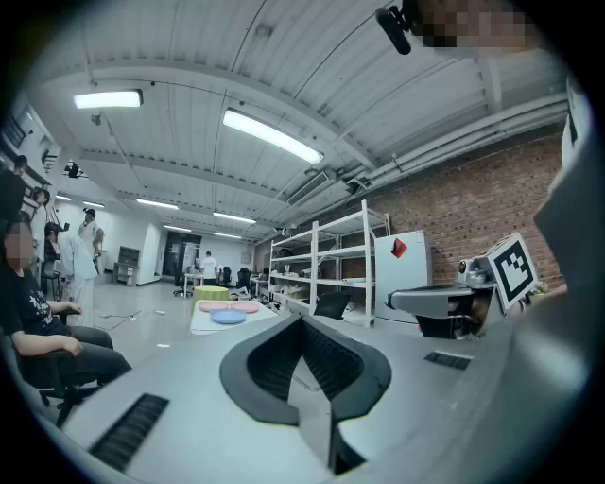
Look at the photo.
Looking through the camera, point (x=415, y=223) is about 1.73 m away.
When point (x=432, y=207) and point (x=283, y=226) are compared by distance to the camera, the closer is point (x=432, y=207).
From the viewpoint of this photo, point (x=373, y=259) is 2.21 m away.
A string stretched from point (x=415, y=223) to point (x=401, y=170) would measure 0.79 m.
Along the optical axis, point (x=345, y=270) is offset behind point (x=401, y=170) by 0.94 m.
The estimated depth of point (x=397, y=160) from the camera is 1.58 m.
